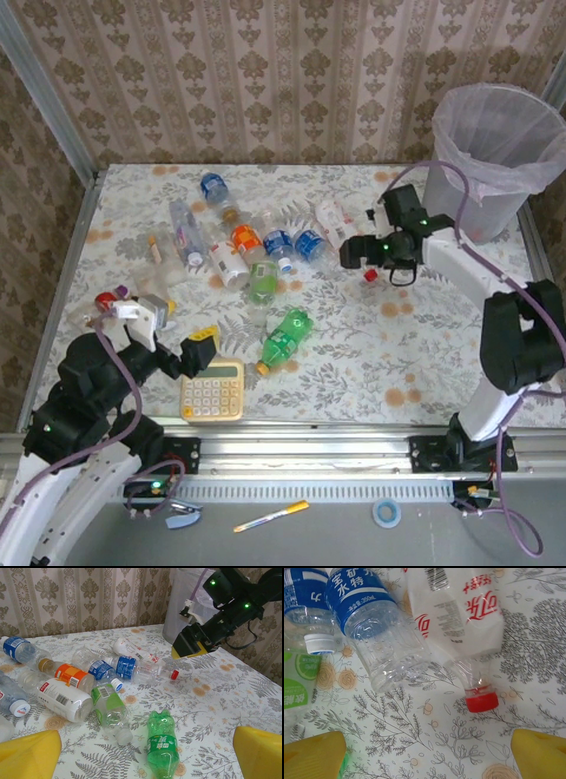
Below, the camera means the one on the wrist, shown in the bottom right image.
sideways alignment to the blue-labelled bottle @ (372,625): 53 millimetres left.
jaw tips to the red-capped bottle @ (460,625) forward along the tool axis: 100 millimetres.
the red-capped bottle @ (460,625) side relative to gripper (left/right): Right.
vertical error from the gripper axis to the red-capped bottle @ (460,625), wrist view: 43 millimetres up.
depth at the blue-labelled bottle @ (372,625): 165 millimetres.
